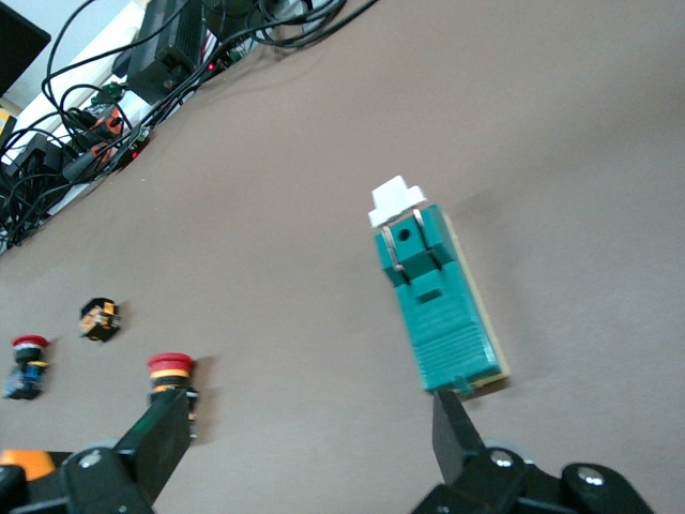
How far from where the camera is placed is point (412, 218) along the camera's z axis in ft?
0.855

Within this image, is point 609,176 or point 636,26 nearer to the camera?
point 609,176

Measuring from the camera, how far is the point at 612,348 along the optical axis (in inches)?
8.48

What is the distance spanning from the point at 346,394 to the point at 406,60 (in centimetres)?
31.2

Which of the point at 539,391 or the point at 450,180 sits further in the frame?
the point at 450,180

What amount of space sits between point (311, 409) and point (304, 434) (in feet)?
0.058

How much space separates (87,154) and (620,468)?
0.848 meters

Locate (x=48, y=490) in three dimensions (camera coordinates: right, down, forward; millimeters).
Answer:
(-72, 55, 99)

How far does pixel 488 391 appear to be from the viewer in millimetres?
240

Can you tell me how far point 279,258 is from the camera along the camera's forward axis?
384 millimetres

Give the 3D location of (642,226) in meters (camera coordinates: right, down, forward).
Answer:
(0.166, -0.020, 0.230)

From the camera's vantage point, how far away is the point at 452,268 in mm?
249

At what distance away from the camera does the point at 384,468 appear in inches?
10.07

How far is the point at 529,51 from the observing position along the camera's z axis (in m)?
0.322

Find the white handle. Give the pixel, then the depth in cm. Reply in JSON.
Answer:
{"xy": [397, 201], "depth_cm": 27.1}

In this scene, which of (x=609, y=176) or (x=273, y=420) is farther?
(x=273, y=420)

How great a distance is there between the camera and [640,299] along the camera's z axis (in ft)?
0.713

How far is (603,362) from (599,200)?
0.097m

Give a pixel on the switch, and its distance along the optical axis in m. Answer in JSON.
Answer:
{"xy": [434, 300], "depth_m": 0.248}
